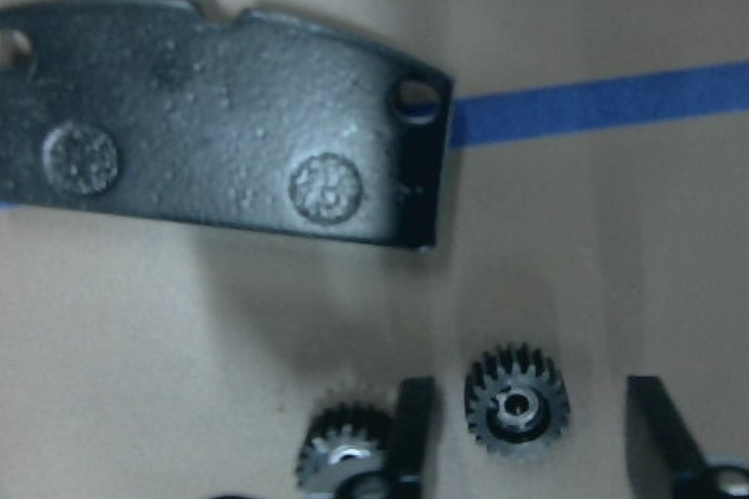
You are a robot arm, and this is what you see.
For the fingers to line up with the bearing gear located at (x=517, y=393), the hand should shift 3 mm to the left.
